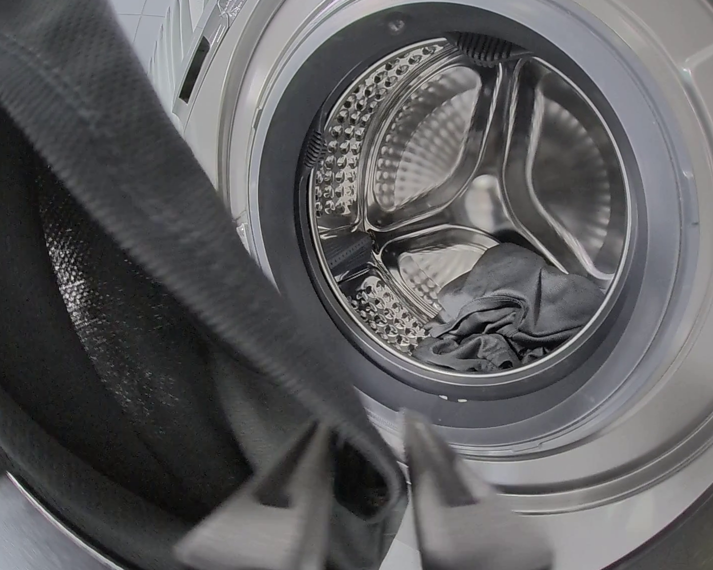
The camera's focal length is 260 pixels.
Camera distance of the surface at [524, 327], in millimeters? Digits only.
222
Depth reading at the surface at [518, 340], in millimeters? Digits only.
233
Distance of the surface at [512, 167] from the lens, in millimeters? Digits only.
308
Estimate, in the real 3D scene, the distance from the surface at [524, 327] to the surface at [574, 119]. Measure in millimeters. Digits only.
307
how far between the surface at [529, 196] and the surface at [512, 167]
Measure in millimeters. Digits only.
47
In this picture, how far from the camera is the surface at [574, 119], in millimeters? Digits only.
249
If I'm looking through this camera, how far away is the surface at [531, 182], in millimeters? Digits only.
302
